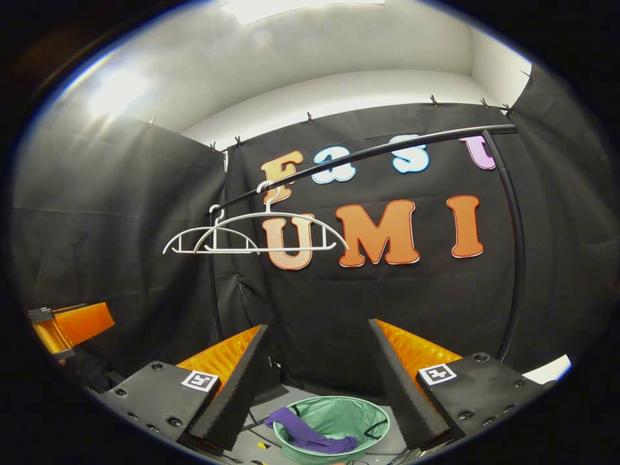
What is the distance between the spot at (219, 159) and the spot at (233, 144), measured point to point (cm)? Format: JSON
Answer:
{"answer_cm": 19.6}
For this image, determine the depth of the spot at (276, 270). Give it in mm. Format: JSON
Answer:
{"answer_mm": 1146}
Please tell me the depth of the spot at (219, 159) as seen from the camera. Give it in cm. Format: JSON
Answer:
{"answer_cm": 136.1}
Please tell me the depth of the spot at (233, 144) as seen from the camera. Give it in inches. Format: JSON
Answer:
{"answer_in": 56.1}
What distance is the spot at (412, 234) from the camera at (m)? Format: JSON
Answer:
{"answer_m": 0.844}
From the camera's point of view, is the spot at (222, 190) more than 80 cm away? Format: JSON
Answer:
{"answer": true}
